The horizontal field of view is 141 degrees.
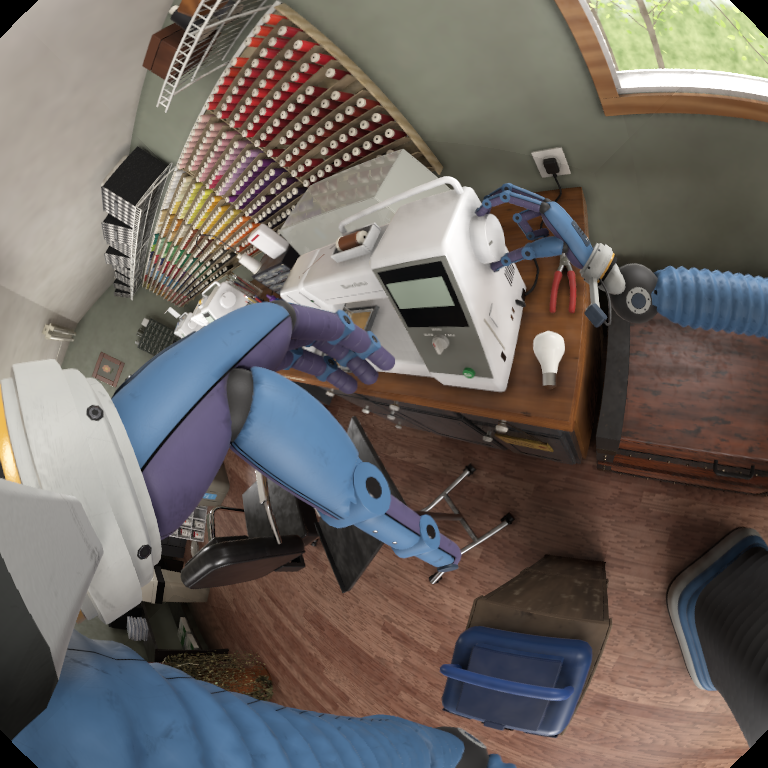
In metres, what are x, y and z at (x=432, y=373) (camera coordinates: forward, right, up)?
(0.607, 0.095, 0.021)

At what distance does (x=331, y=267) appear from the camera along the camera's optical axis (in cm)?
56.5

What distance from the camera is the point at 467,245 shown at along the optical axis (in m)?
0.406

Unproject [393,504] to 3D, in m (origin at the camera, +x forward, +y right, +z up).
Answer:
(0.113, 0.004, -0.046)

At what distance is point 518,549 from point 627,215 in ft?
4.177

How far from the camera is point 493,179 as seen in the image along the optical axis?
70.8cm

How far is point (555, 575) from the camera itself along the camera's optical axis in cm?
65.9

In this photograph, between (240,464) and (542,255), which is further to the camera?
(240,464)

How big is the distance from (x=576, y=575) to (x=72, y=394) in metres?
1.022

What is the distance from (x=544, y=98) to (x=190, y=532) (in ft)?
13.425

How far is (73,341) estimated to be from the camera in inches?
91.06

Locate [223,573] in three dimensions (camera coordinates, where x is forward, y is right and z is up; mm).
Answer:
(891, -590, -696)

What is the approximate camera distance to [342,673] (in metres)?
1.261

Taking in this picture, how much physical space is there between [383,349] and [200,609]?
395.2 cm

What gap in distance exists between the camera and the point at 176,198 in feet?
3.517

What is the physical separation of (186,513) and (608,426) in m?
0.780

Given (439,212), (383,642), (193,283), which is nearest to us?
(439,212)

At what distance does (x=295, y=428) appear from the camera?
85 millimetres

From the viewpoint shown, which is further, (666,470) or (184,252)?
(184,252)

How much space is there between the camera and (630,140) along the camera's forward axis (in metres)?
0.390

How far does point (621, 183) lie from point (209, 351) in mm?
934

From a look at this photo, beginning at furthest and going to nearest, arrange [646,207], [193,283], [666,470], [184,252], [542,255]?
1. [193,283]
2. [184,252]
3. [666,470]
4. [646,207]
5. [542,255]

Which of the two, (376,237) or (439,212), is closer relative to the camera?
(439,212)
